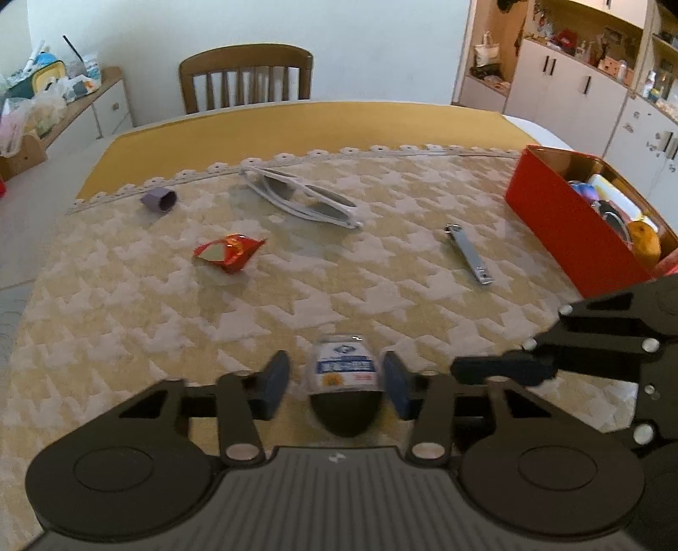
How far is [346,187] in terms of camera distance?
271mm

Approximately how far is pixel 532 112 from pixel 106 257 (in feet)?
8.572

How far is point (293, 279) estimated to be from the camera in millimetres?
202

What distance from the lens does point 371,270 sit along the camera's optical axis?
211 mm

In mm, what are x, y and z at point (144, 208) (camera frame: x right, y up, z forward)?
(-174, 67, 244)

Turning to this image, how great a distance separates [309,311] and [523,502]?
0.160 metres

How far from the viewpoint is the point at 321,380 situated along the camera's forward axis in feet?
0.467

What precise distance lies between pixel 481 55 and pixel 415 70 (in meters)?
1.924

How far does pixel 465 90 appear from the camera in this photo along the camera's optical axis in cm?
241.5

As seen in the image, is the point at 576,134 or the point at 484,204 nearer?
the point at 484,204

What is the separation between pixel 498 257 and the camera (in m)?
0.229

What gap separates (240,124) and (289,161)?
0.128m

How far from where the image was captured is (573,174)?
0.959 ft

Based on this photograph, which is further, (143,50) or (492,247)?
(143,50)

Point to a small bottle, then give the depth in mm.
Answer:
(344, 367), 145 mm

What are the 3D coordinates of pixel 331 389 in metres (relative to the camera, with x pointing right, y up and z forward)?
(-0.002, -0.048, 0.138)

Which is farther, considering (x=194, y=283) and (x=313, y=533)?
(x=194, y=283)

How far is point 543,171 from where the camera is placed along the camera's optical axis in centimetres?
22.5

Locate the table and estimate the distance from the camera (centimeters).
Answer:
(297,288), 19.8 centimeters
